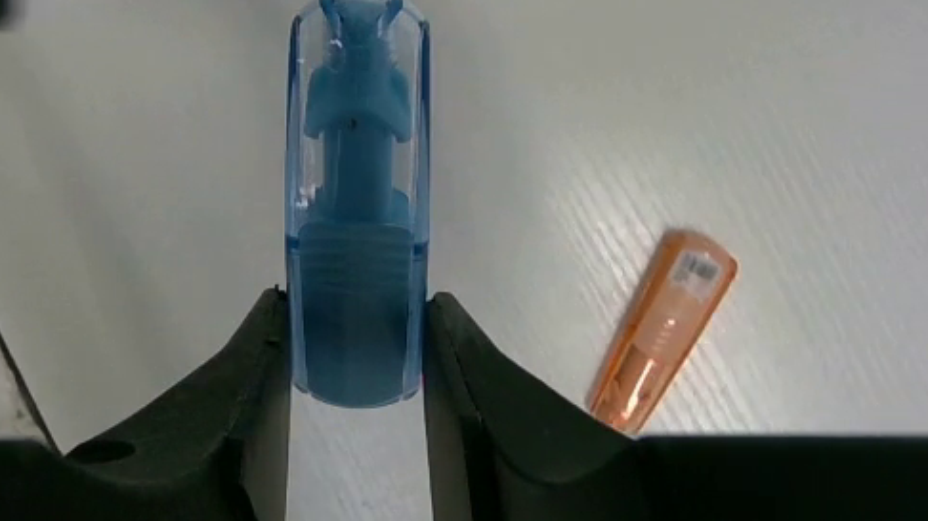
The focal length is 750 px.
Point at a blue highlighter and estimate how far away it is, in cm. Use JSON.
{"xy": [358, 42], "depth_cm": 10.7}
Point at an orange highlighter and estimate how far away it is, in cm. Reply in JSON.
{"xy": [690, 275], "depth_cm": 28.1}
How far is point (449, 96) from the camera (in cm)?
30.7
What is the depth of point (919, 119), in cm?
27.4
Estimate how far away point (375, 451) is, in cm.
32.3
